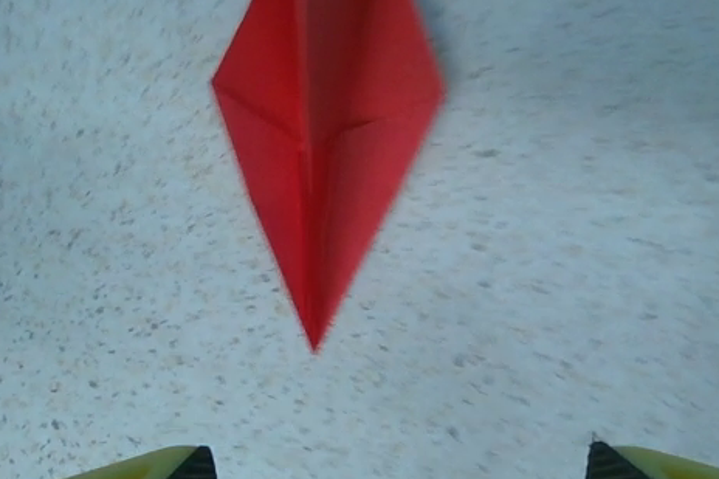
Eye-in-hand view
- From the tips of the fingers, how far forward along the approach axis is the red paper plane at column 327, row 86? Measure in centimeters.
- 20.4 cm along the approach axis.
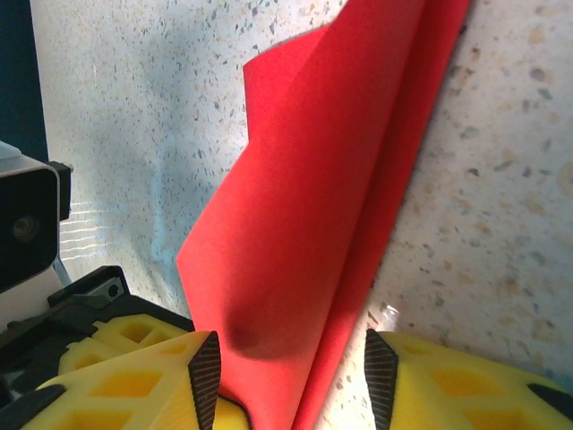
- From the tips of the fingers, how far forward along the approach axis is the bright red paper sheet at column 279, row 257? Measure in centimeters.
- 1.6 cm along the approach axis.
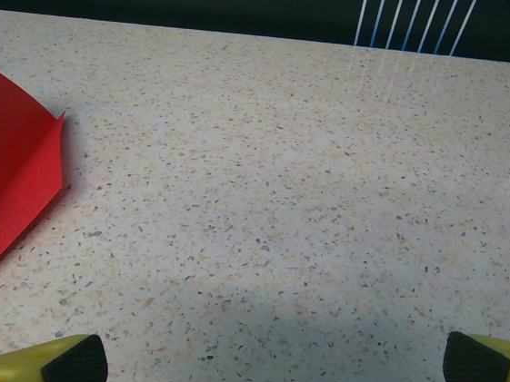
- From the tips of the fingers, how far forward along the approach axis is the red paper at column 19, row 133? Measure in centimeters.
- 16.9 cm along the approach axis.
